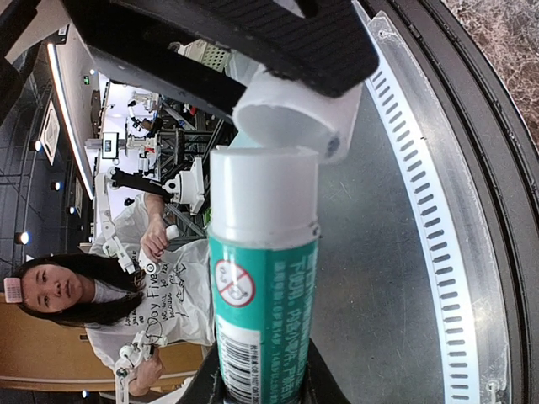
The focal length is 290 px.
How much jaw opening does the small white cap at (264, 188) require?
Answer: Around 19 millimeters
how far away is the teal-and-white glue stick at (264, 229) from the camera in this shot
Answer: Around 49 millimeters
